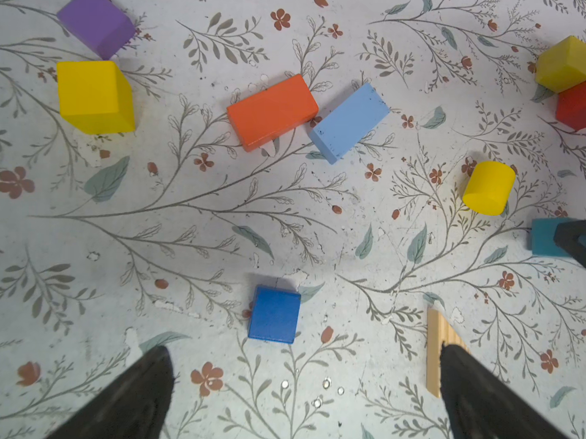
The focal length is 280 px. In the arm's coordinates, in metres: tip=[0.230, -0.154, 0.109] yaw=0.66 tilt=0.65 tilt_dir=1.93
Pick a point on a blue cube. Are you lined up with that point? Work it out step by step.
Blue cube: at (275, 312)
Where the gripper would land if it went straight down: (275, 306)
Offset right in the image: about 0.000 m
Offset up in the image: about -0.004 m
Image right, in the arm's axes = (cos(yaw), sin(yaw)) = (cos(0.66), sin(0.66)) = (0.790, 0.613)
Image up, in the arm's axes = (-sin(yaw), cos(yaw)) = (-0.613, 0.790)
Move = offset right * image right + offset up * image up = 0.000 * (0.790, 0.613) + (-0.004) * (-0.613, 0.790) = (0.002, -0.003) m
Target = tip + move = (0.230, -0.154) + (0.002, -0.003) = (0.232, -0.157) m
Length of the move = sqrt(0.002^2 + (-0.003)^2) = 0.004 m
Lined up (within 0.02 m)? 0.004 < 0.02, so yes
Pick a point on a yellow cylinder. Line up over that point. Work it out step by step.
Yellow cylinder: at (491, 180)
Where the gripper would land if it went straight down: (275, 306)
Offset right in the image: about 0.168 m
Offset up in the image: about 0.082 m
Image right, in the arm's axes = (cos(yaw), sin(yaw)) = (cos(0.66), sin(0.66)) = (0.790, 0.613)
Image up, in the arm's axes = (-sin(yaw), cos(yaw)) = (-0.613, 0.790)
Move = offset right * image right + offset up * image up = 0.168 * (0.790, 0.613) + 0.082 * (-0.613, 0.790) = (0.082, 0.168) m
Target = tip + move = (0.230, -0.154) + (0.082, 0.168) = (0.312, 0.014) m
Length of the move = sqrt(0.082^2 + 0.168^2) = 0.187 m
Lined up before the move (within 0.02 m)? 0.187 >= 0.02, so no
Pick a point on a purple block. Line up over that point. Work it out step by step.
Purple block: at (92, 18)
Where the gripper would land if it went straight down: (275, 306)
Offset right in the image: about -0.118 m
Offset up in the image: about 0.171 m
Image right, in the arm's axes = (cos(yaw), sin(yaw)) = (cos(0.66), sin(0.66)) = (0.790, 0.613)
Image up, in the arm's axes = (-sin(yaw), cos(yaw)) = (-0.613, 0.790)
Move = offset right * image right + offset up * image up = -0.118 * (0.790, 0.613) + 0.171 * (-0.613, 0.790) = (-0.198, 0.063) m
Target = tip + move = (0.230, -0.154) + (-0.198, 0.063) = (0.032, -0.091) m
Length of the move = sqrt((-0.198)^2 + 0.063^2) = 0.208 m
Lined up before the move (within 0.02 m)? 0.208 >= 0.02, so no
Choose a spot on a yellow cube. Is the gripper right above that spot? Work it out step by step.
Yellow cube: at (94, 90)
Where the gripper would land if it went straight down: (275, 306)
Offset right in the image: about -0.105 m
Offset up in the image: about 0.119 m
Image right, in the arm's axes = (cos(yaw), sin(yaw)) = (cos(0.66), sin(0.66)) = (0.790, 0.613)
Image up, in the arm's axes = (-sin(yaw), cos(yaw)) = (-0.613, 0.790)
Move = offset right * image right + offset up * image up = -0.105 * (0.790, 0.613) + 0.119 * (-0.613, 0.790) = (-0.156, 0.030) m
Target = tip + move = (0.230, -0.154) + (-0.156, 0.030) = (0.074, -0.124) m
Length of the move = sqrt((-0.156)^2 + 0.030^2) = 0.159 m
Lined up (within 0.02 m)? 0.159 >= 0.02, so no
